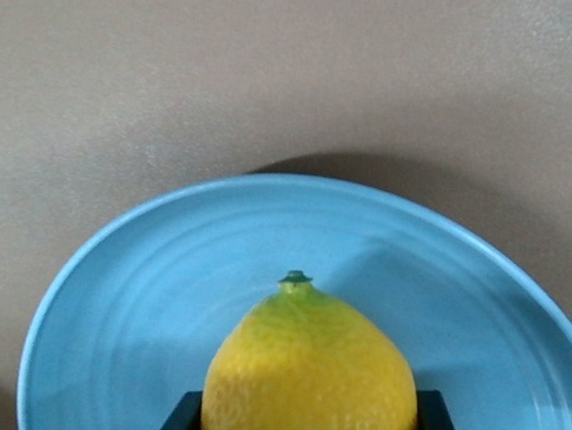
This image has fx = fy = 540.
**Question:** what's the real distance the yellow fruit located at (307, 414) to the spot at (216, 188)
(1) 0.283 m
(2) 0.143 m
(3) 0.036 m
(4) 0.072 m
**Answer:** (4)

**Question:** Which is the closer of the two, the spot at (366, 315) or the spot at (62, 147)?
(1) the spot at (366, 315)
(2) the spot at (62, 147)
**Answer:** (1)

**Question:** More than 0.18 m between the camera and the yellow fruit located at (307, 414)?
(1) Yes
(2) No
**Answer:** (2)

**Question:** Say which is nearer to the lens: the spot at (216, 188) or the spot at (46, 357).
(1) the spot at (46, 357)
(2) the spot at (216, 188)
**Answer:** (2)

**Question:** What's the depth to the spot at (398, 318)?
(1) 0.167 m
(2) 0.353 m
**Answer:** (1)

